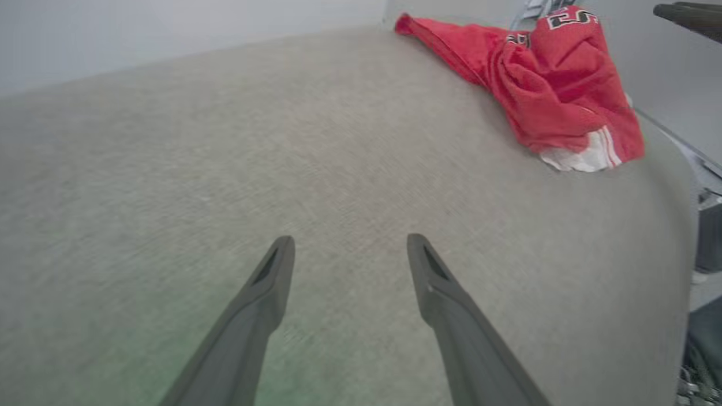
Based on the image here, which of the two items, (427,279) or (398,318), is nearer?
(427,279)

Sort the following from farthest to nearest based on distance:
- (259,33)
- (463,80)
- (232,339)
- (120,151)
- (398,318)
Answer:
(259,33), (463,80), (120,151), (398,318), (232,339)

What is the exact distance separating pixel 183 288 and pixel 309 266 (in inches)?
2.45

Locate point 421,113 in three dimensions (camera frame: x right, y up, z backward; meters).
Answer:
(0.056, 0.085, -0.270)

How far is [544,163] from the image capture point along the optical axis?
0.849ft

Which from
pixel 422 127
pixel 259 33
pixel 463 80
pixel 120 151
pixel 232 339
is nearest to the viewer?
pixel 232 339

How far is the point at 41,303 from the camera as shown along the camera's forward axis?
4.89 inches

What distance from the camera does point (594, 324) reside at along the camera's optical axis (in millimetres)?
179

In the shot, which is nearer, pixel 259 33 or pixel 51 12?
pixel 51 12

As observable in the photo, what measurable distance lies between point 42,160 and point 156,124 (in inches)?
2.87

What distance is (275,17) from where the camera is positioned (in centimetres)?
40.8

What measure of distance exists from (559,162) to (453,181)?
0.123 m

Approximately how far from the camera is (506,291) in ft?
0.573

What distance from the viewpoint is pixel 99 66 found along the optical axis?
1.032 feet

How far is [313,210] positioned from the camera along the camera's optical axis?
180 mm

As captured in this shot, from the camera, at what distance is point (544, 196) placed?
0.762 feet

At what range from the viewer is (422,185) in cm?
21.0

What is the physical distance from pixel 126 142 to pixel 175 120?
0.123 ft

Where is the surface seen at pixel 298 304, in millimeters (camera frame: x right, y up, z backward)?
(-32, -51, -145)

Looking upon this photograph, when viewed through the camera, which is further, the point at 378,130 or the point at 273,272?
the point at 378,130

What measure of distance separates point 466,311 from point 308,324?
0.092m

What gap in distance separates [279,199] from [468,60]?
1.005ft

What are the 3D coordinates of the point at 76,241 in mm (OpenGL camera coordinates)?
(-152, -21, -144)
